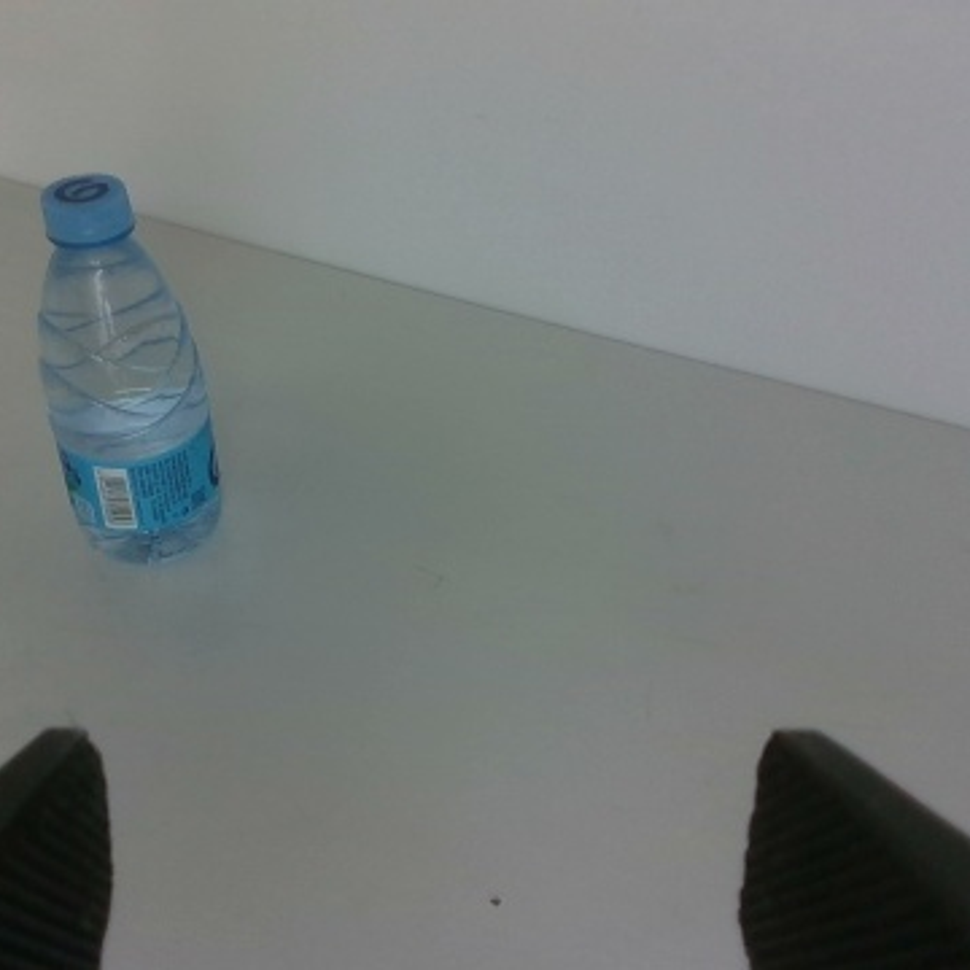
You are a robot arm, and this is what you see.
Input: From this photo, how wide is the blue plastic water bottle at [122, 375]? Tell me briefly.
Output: Looks like 6.2 centimeters.
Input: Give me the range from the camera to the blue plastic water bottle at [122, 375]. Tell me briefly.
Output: It's about 47.4 centimeters away.
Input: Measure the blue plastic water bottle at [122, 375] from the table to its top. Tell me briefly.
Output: I'd say 16.6 centimeters.
